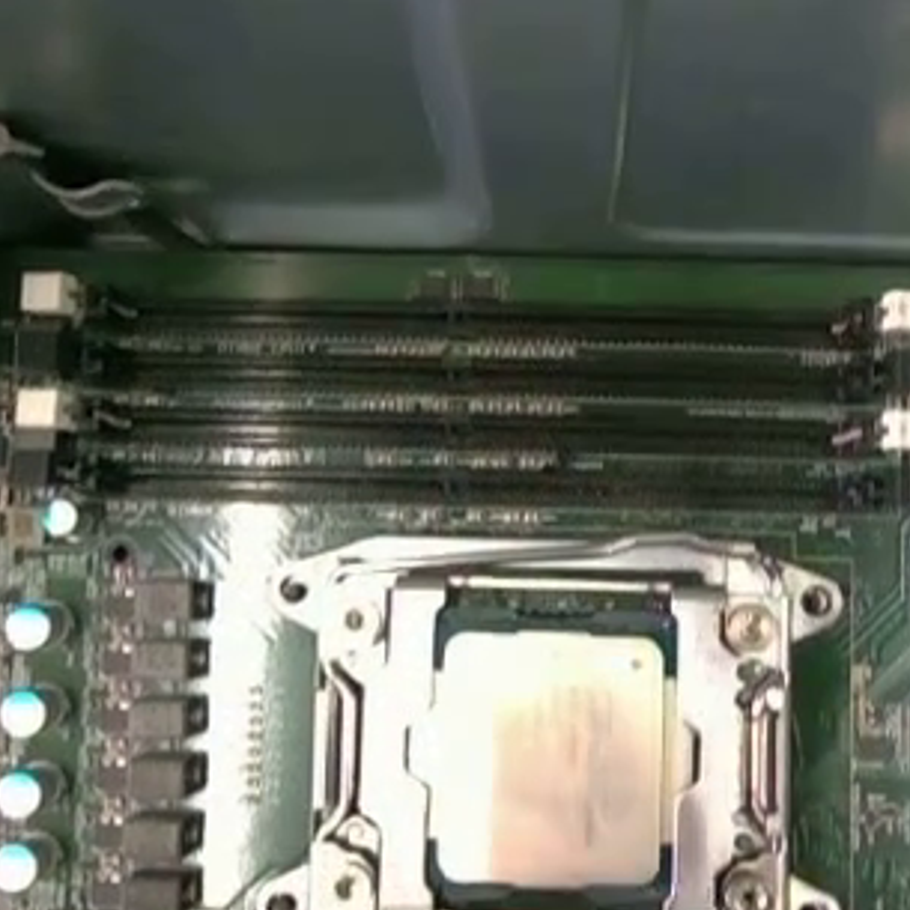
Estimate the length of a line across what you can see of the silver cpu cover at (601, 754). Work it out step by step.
Real size ≈ 8.3 cm
Edges: (316, 752), (790, 756)
Apparent size = √((790 − 316)² + (756 − 752)²) = 474 px
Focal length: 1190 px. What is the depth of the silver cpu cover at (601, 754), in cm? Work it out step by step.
Depth = focal length × real size ÷ apparent size = 1190 × 8.3 ÷ 474 = 20.8 cm
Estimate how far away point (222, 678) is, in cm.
21.2
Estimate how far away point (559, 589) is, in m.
0.211
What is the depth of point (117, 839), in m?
0.208
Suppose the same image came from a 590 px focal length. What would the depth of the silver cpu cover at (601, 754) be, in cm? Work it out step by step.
Depth = focal length × real size ÷ apparent size = 590 × 8.3 ÷ 474 = 10.3 cm
